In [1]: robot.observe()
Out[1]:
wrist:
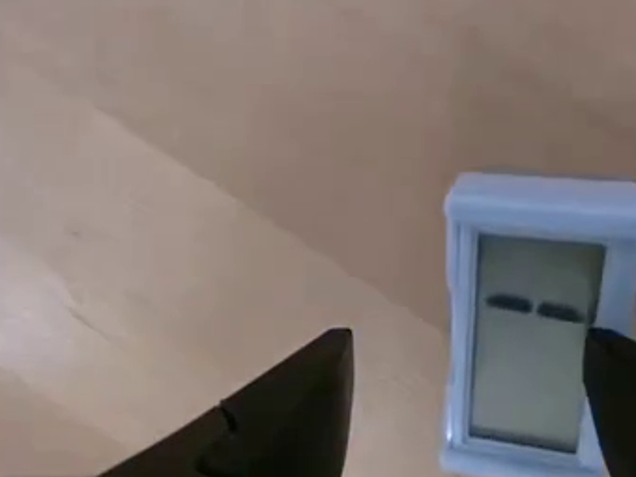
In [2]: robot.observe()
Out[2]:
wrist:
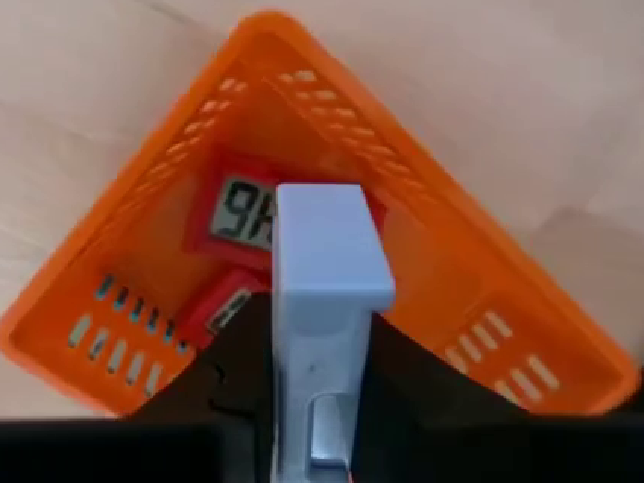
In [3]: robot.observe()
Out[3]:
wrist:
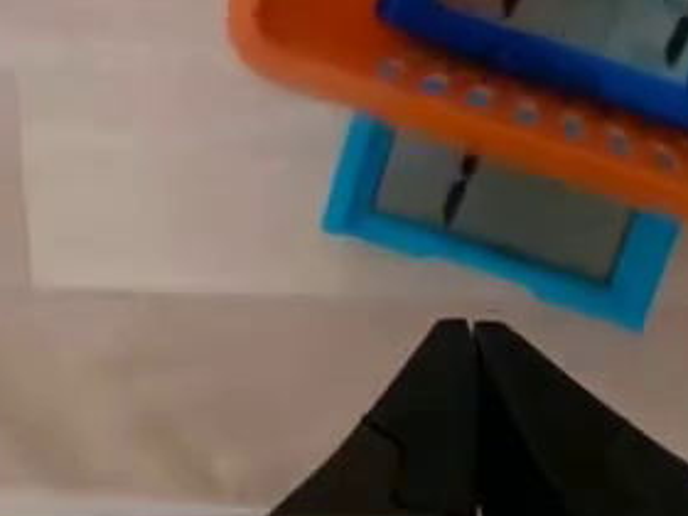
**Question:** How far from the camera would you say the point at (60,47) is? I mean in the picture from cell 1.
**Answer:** 13.4 centimetres

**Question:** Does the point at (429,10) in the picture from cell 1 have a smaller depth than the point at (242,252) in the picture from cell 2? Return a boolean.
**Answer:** True

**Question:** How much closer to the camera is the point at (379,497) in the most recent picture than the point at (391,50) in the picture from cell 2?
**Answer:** 9.8 centimetres

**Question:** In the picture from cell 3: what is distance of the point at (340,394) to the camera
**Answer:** 16.7 centimetres

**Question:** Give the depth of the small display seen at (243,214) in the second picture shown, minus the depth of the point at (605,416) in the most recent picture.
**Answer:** 9.2 centimetres

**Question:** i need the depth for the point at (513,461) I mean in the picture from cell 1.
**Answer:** 12.2 centimetres

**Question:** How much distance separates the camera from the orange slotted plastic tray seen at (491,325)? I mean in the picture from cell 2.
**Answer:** 19.3 centimetres

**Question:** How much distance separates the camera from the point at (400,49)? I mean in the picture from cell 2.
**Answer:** 16.0 centimetres

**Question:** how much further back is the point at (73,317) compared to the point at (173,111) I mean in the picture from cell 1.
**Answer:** 3.6 centimetres

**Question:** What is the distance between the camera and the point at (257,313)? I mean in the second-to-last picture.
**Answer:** 9.3 centimetres

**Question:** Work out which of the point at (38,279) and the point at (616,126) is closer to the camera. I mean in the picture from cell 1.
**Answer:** The point at (616,126)

